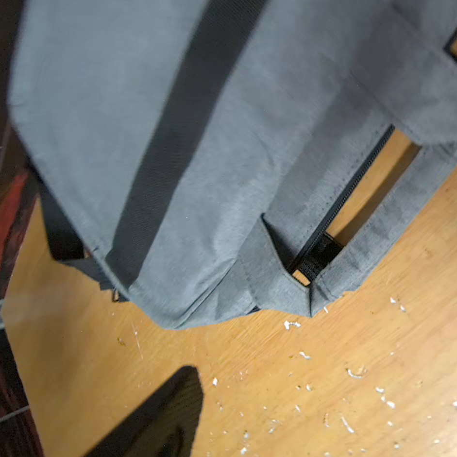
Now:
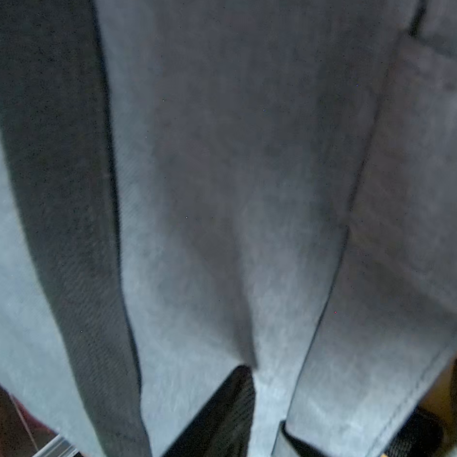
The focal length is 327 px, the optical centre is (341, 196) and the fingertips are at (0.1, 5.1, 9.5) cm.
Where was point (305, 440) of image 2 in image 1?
[272, 224]
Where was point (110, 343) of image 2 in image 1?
[190, 125]
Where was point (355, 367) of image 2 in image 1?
[324, 155]
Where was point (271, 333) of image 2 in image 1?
[290, 129]
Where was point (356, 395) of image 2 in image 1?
[318, 176]
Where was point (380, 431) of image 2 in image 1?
[320, 210]
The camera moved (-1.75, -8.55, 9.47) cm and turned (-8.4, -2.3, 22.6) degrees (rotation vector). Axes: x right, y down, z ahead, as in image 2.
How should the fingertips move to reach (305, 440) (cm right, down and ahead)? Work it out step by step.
Same point in image 1: (272, 224)
Lens distortion: small
Corrected for the turn = (272, 224) rotated by (8.4, 2.3, -22.6) degrees = (292, 199)
Parallax in y = 199 − 440 = -241 px
Pixels from centre = 199 − 196 = 3 px
Depth = (focal length × move down − pixels from centre × move ahead) ÷ parallax = (327 × (-8.55) − 3 × 9.47) ÷ (-241) = (-2795.85 − 28.41) ÷ (-241) = -2824.26 ÷ (-241) = 11.7 cm
Right of the camera ≈ -1.3 cm
Down from the camera ≈ 8.2 cm
From the fingertips = (right, down, depth) − fingertips = (-1.3, 8.2, 11.7) − (0.1, 5.1, 9.5) = (-1.4, 3.1, 2.2) cm
Is that point where the fingertips would close? no
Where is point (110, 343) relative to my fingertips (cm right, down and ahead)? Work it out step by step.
Same point in image 1: (190, 125)
Lens distortion: small, but non-square pixels can throw off triangulation
Estimated depth ≈ 12.6 cm
Right of the camera ≈ -8.9 cm
Down from the camera ≈ 5.3 cm
From the fingertips = (right, down, depth) − fingertips = (-8.9, 5.3, 12.6) − (0.1, 5.1, 9.5) = (-9.0, 0.2, 3.1) cm
Is that point where the fingertips would close? no
